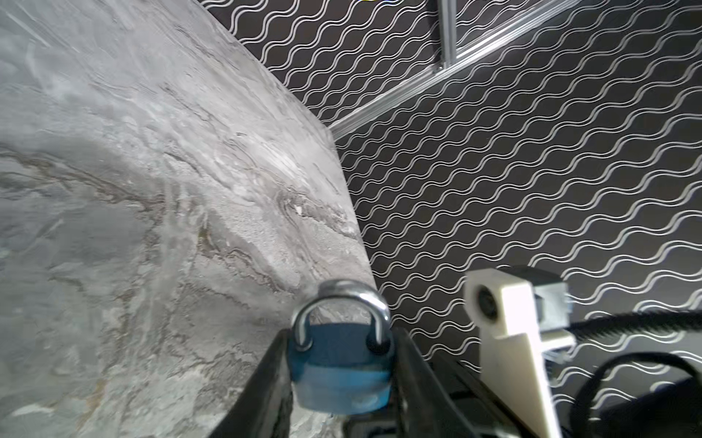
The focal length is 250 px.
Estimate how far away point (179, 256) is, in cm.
21.9
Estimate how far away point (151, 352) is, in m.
0.177
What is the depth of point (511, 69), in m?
0.647
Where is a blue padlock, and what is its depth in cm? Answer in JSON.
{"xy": [338, 373], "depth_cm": 8.0}
